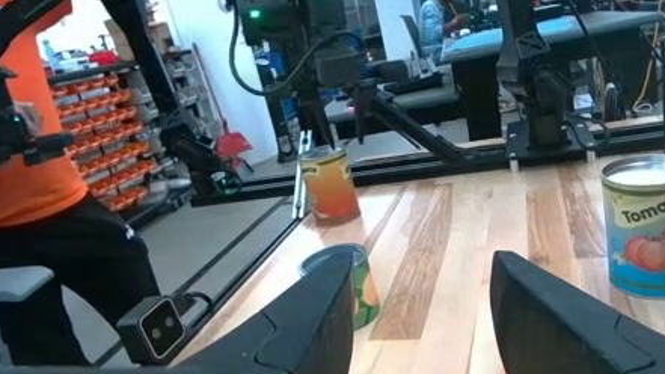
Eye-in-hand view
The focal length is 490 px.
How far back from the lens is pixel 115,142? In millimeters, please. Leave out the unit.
3862
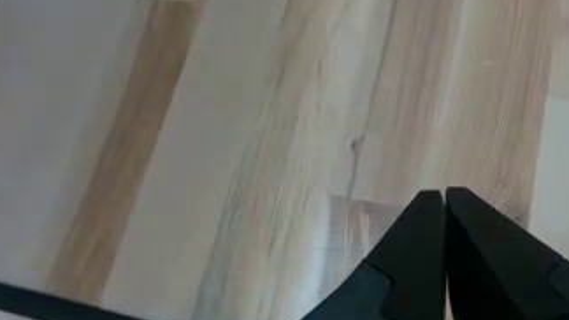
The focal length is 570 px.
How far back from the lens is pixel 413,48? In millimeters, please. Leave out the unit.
257
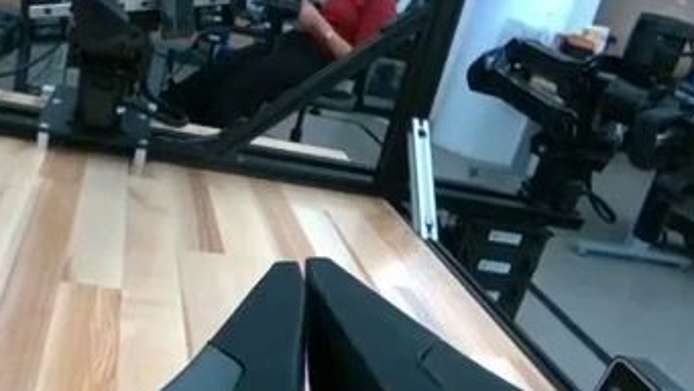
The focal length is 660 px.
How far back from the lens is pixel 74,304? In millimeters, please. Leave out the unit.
422
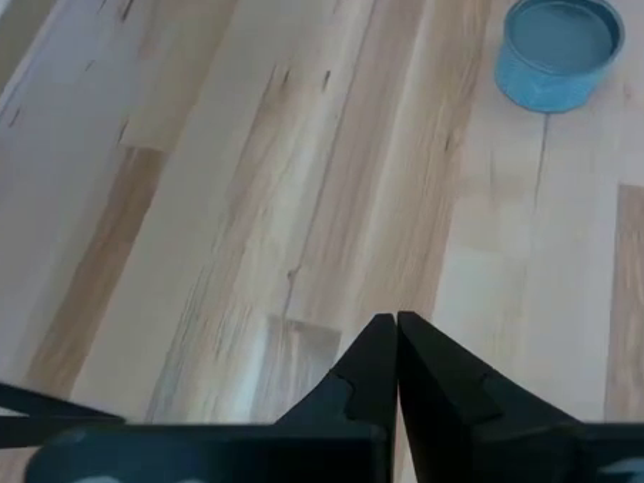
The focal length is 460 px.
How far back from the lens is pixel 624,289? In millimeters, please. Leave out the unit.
228
